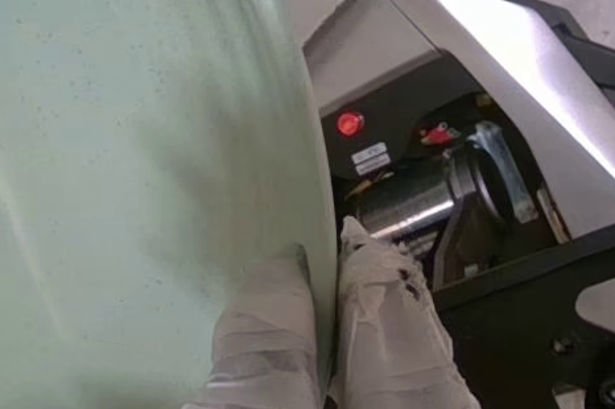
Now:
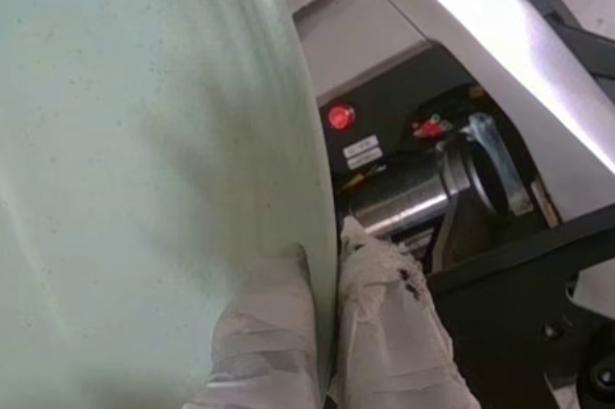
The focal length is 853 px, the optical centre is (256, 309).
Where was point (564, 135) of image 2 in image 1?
[570, 143]
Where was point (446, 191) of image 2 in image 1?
[452, 197]
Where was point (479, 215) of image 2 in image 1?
[484, 221]
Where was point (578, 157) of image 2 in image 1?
[584, 166]
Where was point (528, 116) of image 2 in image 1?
[534, 125]
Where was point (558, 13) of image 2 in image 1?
[566, 24]
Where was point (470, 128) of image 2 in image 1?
[477, 136]
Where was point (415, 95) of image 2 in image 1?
[423, 103]
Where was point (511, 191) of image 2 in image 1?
[516, 199]
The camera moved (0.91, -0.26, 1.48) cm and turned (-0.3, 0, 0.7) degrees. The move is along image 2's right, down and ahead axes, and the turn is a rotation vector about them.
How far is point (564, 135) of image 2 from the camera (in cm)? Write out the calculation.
Match in image 1: (570, 143)
Lens distortion: small
Without the rotation = (570, 143) rotated by (0.3, 0, -0.7) degrees = (568, 135)
Disparity in x = 568 - 564 = 4 px, too small to triangulate
Estimated depth ≈ 81.7 cm
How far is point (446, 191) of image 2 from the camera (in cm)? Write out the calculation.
Match in image 1: (452, 197)
Lens distortion: small
Without the rotation = (452, 197) rotated by (0.3, 0, -0.7) degrees = (451, 190)
Disparity in x = 451 - 446 = 5 px, too small to triangulate
Estimated depth ≈ 95.1 cm
